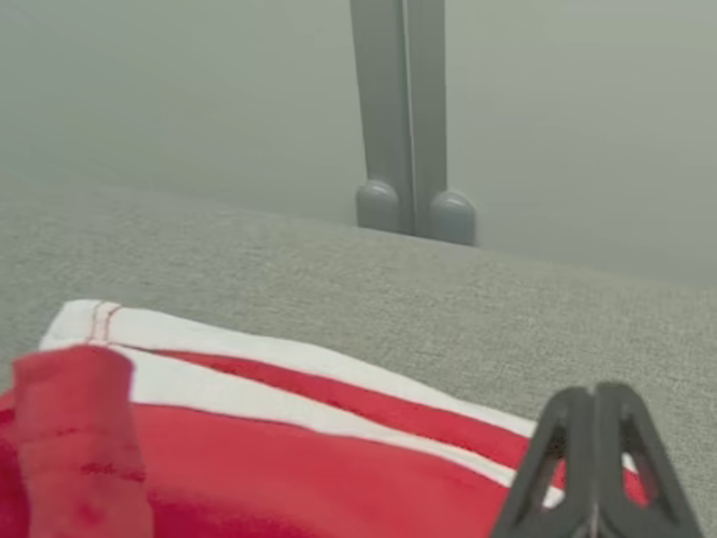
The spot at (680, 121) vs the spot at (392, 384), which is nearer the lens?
spot at (392, 384)
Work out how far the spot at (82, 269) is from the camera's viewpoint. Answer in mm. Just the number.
350
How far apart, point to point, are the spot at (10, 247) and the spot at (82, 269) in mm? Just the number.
39
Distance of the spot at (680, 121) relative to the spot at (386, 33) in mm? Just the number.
238
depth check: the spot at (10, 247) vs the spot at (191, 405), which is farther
spot at (10, 247)
